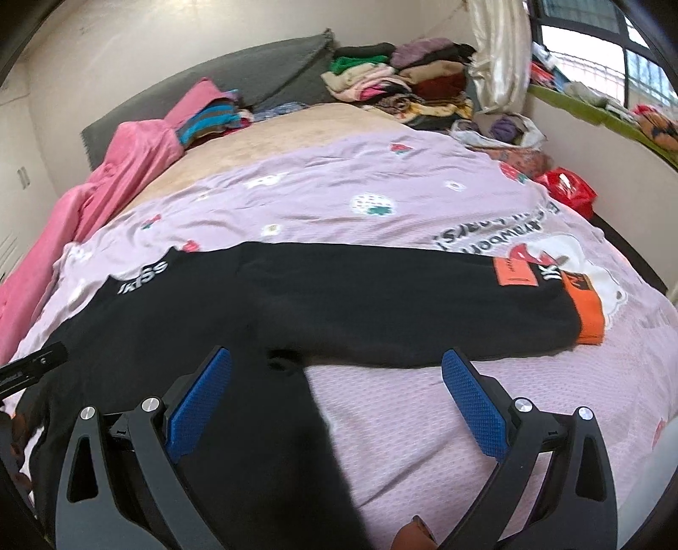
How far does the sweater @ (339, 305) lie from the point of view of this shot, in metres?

0.219

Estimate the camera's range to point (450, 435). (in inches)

4.9

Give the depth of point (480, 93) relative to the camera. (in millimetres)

1173

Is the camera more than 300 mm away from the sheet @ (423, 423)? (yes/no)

no

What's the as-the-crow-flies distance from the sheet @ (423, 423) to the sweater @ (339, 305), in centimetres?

11.9

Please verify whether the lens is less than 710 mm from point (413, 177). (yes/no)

yes

